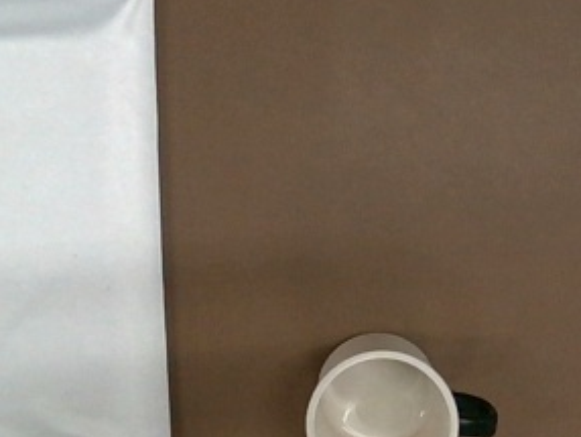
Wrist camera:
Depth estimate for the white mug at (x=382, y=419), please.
22.5 in
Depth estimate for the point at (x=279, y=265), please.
22.6 in
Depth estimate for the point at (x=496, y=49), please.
21.8 in
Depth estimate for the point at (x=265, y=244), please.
22.6 in
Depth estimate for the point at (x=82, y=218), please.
22.9 in
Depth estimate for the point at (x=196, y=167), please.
22.7 in
